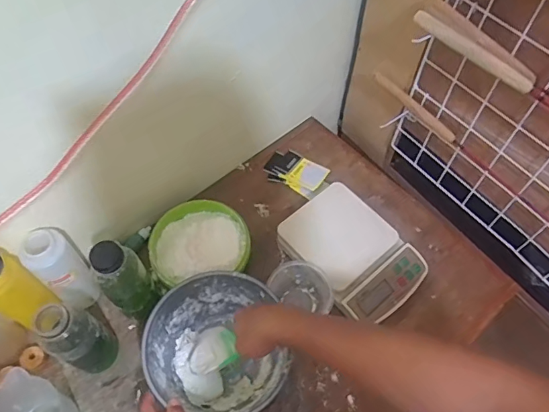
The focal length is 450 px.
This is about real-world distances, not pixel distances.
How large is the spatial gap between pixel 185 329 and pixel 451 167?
1.728 ft

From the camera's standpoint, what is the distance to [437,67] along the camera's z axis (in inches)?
27.58

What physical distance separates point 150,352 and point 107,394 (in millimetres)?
112

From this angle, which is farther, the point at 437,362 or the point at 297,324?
the point at 297,324

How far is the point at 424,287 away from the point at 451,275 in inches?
1.94

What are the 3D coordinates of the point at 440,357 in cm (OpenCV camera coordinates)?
(13.2, 12.1, 36.1)

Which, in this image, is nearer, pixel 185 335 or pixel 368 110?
pixel 185 335

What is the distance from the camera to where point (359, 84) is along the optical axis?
2.941 feet

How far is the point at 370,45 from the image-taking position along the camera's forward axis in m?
0.807

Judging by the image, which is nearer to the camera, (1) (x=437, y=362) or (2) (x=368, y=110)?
(1) (x=437, y=362)

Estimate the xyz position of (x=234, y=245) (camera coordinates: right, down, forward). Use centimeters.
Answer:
(-6.4, 6.4, 72.6)

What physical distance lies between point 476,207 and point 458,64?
0.858ft

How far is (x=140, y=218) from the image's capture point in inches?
31.20

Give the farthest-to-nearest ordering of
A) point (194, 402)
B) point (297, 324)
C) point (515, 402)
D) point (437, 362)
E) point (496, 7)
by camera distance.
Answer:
point (194, 402) > point (496, 7) > point (297, 324) > point (437, 362) > point (515, 402)

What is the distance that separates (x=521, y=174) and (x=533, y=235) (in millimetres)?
110

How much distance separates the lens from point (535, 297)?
0.811m

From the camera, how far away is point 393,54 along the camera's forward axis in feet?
2.499

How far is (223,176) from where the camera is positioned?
874mm

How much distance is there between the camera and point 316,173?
0.848 meters

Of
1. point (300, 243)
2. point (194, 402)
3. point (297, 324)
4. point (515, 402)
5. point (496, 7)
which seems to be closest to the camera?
point (515, 402)

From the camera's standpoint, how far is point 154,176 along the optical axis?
0.789 meters

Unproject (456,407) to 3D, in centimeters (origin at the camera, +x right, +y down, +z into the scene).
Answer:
(14.0, 15.4, 34.7)

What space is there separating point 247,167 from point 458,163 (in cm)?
38.0
